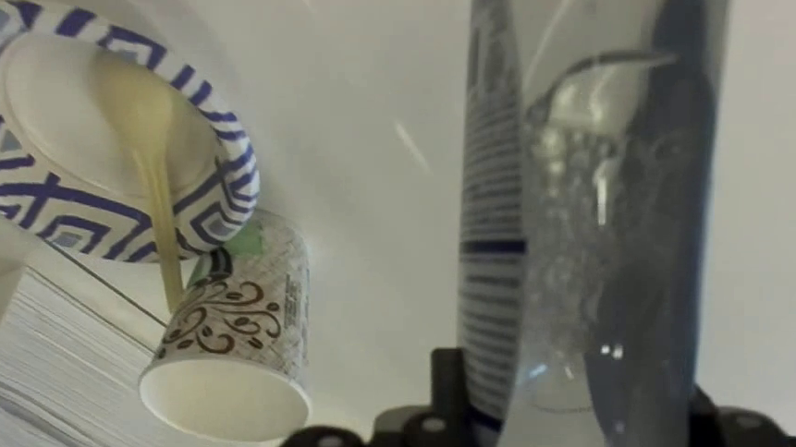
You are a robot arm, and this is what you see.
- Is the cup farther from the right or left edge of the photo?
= right
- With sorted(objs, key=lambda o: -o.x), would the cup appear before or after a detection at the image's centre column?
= after
